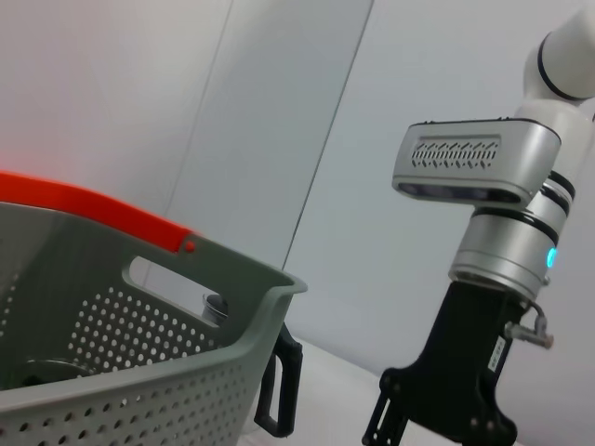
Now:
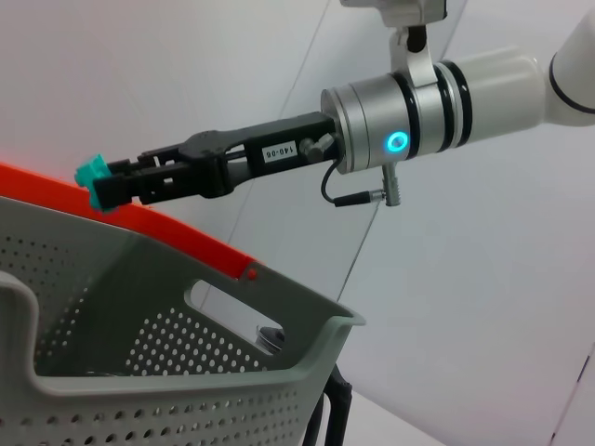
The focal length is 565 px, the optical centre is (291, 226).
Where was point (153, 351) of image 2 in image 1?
[96, 333]
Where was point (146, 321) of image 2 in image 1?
[84, 302]
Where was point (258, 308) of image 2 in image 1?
[200, 280]
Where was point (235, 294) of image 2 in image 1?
[175, 268]
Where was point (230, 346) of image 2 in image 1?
[174, 321]
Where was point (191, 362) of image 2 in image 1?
[136, 341]
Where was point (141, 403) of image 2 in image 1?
[71, 407]
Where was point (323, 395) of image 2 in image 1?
[274, 357]
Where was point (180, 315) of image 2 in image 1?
[120, 294]
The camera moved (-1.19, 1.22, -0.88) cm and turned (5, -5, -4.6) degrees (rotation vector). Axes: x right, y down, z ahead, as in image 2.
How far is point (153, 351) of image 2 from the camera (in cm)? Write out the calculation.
Same point in image 1: (96, 333)
Lens distortion: small
With the camera's turn undone = (96, 333) rotated by (-5, 5, 4.6) degrees = (137, 367)
Parallax in x = 137 - 153 = -16 px
Pixels from centre = 137 - 291 = -154 px
Depth = (focal length · move right - pixels from centre · move ahead) / parallax = (565 · (-1.19) - (-154) · (-0.88)) / (-16) = (-672.35 - 135.52) / (-16) = -807.87 / (-16) = 50.5 cm
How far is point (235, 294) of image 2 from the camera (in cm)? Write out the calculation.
Same point in image 1: (175, 268)
Lens distortion: small
With the camera's turn undone = (175, 268) rotated by (-5, 5, 4.6) degrees = (220, 310)
Parallax in y = 310 - 294 = 16 px
Pixels from centre = 310 - 226 = 84 px
Depth = (focal length · move down - pixels from centre · move ahead) / parallax = (565 · 1.22 - 84 · (-0.88)) / 16 = (689.3 - (-73.92)) / 16 = 763.22 / 16 = 47.7 cm
